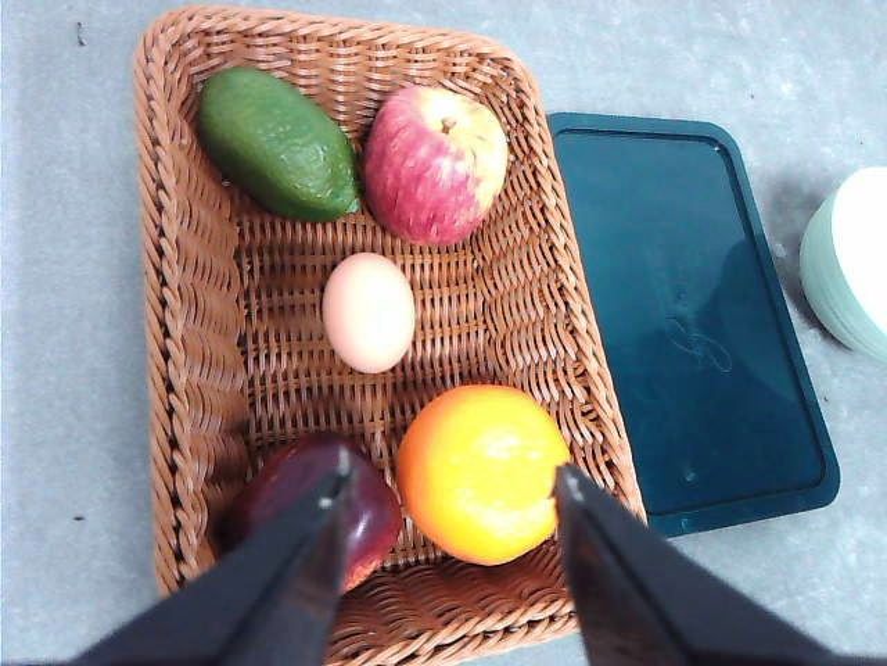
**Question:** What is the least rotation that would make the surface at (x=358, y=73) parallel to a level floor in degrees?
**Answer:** 72°

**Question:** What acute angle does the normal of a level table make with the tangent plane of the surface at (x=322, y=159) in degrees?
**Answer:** 57°

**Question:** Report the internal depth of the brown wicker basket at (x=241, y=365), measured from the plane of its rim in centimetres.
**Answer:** 5.5 cm

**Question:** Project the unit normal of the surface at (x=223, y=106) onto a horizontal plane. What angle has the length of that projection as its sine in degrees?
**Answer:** 34°

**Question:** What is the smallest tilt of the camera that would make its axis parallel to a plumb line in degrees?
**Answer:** 25°

